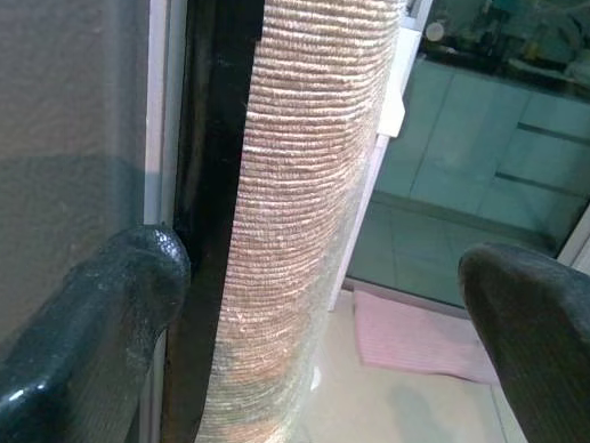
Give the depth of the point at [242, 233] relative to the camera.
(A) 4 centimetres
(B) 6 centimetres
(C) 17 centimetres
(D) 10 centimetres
(D)
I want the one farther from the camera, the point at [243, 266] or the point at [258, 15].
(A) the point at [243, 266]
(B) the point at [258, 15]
(A)
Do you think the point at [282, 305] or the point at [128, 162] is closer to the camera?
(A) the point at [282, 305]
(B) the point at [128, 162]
(B)
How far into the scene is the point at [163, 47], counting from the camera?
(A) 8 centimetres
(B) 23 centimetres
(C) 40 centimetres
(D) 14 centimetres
(A)
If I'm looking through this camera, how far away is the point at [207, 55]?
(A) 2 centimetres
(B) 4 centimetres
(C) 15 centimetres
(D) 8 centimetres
(D)
